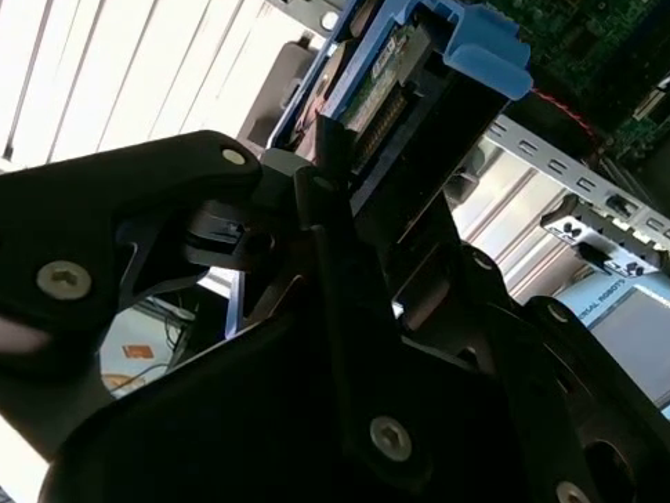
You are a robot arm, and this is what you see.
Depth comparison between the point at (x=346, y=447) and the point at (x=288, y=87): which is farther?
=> Ranking the point at (x=346, y=447) and the point at (x=288, y=87) by depth, the farther comes out as the point at (x=288, y=87).
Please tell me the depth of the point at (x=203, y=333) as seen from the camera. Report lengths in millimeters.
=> The point at (x=203, y=333) sits 1395 mm from the camera.
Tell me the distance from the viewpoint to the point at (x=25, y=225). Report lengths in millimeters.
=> From the viewpoint of this photo, the point at (x=25, y=225) is 74 mm away.
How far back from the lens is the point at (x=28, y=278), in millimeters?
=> The point at (x=28, y=278) lies at roughly 68 mm from the camera.
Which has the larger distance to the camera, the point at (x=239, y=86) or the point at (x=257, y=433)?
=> Seen from the camera, of the point at (x=239, y=86) and the point at (x=257, y=433) the further one is the point at (x=239, y=86).
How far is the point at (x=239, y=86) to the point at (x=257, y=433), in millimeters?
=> As the crow flies, the point at (x=239, y=86) to the point at (x=257, y=433) is 442 mm.
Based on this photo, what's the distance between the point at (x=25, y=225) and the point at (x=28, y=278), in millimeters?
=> A string stretched from the point at (x=25, y=225) to the point at (x=28, y=278) would measure 10 mm.
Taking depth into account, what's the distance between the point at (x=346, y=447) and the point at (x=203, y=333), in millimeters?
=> As the crow flies, the point at (x=346, y=447) to the point at (x=203, y=333) is 1384 mm.
